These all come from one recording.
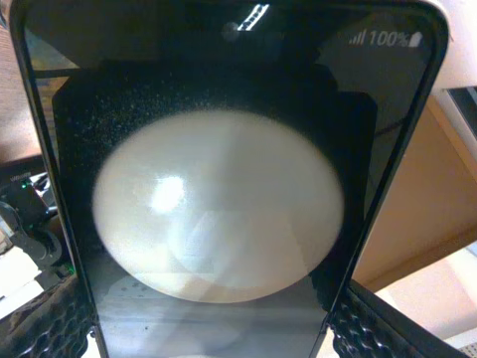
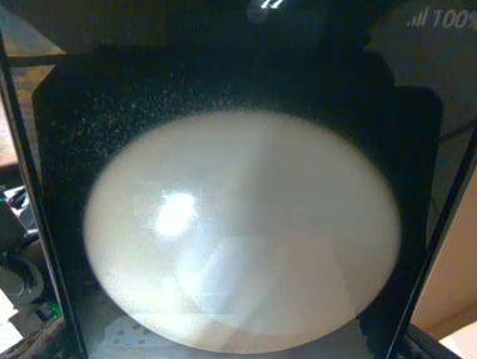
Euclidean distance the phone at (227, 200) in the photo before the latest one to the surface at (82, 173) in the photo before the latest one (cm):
3.3
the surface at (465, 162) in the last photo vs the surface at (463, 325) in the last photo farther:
surface at (463, 325) in the last photo
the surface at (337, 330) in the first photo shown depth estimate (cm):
9.4
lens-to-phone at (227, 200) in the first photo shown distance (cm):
7.3
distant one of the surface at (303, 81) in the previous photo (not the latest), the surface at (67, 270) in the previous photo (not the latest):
surface at (67, 270) in the previous photo (not the latest)
